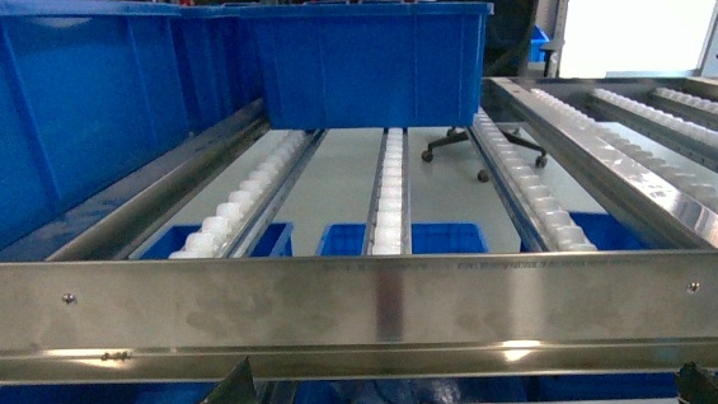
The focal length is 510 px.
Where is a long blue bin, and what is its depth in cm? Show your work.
Position in the image: (346, 65)
Opposite edges: (262, 67), (482, 62)
Size in the image = sqrt((482 - 262)^2 + (67 - 62)^2) = 220 px
Real size: about 31.6 cm
Depth = focal length * real size / size in the image = 510 * 31.6 / 220 = 73.3 cm
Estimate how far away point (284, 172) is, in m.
0.616
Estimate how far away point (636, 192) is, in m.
0.444
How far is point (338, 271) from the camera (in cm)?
31.2
